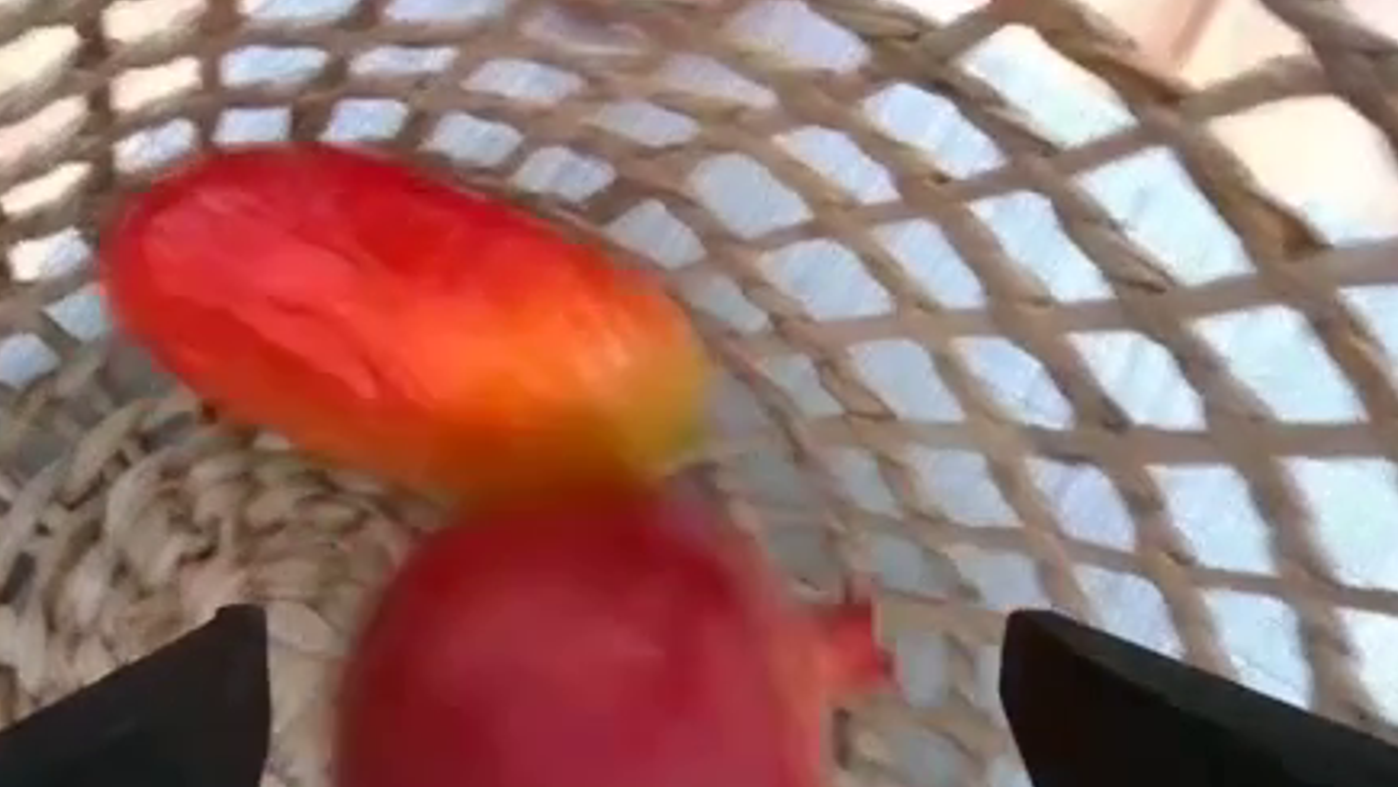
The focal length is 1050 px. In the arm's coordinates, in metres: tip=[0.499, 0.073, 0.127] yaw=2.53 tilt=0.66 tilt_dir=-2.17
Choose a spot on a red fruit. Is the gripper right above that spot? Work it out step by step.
Red fruit: pixel (583, 727)
Going straight down, the gripper lands at: (625, 697)
Offset right in the image ≈ -0.007 m
Offset up in the image ≈ -0.005 m
Image right, in the arm's axes = (cos(yaw), sin(yaw)) = (cos(2.53), sin(2.53)) = (-0.819, 0.574)
Image up, in the arm's axes = (-sin(yaw), cos(yaw)) = (-0.574, -0.819)
Move = offset right * image right + offset up * image up = -0.007 * (-0.819, 0.574) + (-0.005) * (-0.574, -0.819) = (0.009, 0.000) m
Goal = tip + move = (0.499, 0.073) + (0.009, 0.000) = (0.508, 0.073) m
Distance to move = sqrt(0.009^2 + 0.000^2) = 0.009 m
Lined up (within 0.02 m)? 0.009 < 0.02, so yes
